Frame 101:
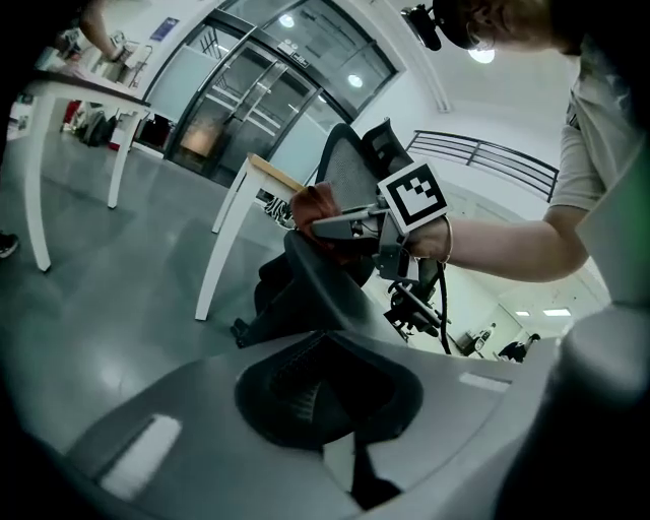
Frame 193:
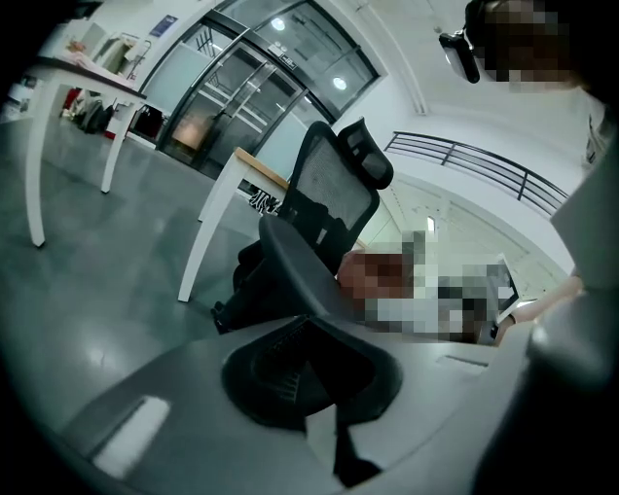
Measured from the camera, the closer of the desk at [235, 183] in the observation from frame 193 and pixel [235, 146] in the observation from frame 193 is the desk at [235, 183] in the observation from frame 193.
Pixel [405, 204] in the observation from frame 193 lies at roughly 386.3 centimeters from the camera.
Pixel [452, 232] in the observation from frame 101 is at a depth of 15.5 centimeters.
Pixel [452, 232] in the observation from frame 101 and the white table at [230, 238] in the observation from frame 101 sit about 54.9 centimeters from each other.
